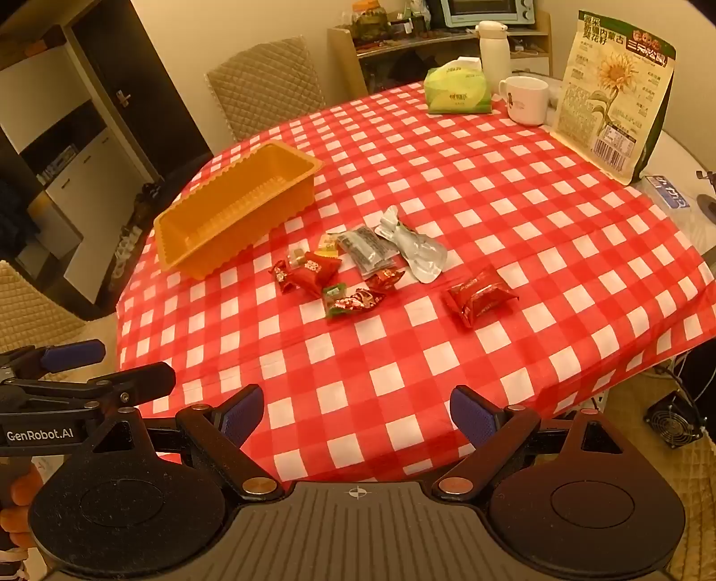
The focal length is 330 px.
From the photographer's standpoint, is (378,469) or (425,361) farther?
(425,361)

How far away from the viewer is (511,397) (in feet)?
0.891

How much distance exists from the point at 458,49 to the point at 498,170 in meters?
1.231

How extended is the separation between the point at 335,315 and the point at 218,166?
60.4 centimetres

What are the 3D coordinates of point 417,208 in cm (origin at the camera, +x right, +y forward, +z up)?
(8.3, 43.9, 13.9)

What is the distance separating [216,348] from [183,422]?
337mm

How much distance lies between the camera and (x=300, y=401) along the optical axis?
0.323 metres

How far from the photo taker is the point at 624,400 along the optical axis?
49.0 centimetres

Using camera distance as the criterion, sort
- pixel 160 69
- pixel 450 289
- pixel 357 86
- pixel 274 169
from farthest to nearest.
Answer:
1. pixel 160 69
2. pixel 357 86
3. pixel 274 169
4. pixel 450 289

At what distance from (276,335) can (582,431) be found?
0.340 metres

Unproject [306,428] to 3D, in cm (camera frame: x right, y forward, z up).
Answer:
(-4.8, 30.5, -11.3)

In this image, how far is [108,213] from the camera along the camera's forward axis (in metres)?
2.081

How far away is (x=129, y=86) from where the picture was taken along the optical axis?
80.69 inches

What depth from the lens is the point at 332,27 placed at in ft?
3.463

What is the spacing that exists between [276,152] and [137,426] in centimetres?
59.5

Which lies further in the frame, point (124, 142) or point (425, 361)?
point (124, 142)

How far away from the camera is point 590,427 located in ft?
0.236

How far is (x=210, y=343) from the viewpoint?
39.9 cm

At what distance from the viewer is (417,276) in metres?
0.368

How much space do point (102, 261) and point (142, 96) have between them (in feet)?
5.440

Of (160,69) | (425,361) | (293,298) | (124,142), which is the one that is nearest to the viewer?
(425,361)

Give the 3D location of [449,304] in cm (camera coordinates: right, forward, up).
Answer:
(9.3, 32.9, 0.6)

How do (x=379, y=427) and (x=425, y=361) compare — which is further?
(x=425, y=361)
